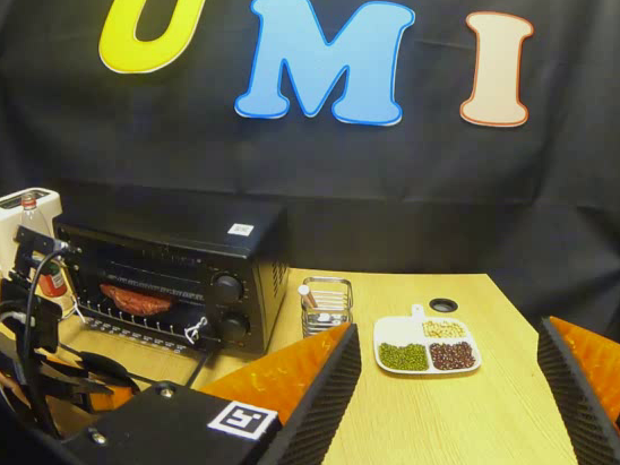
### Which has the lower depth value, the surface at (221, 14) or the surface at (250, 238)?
the surface at (250, 238)

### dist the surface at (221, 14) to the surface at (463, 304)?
0.827 m

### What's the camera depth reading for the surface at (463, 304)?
0.613 m

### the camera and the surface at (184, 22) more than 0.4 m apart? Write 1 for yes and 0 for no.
1

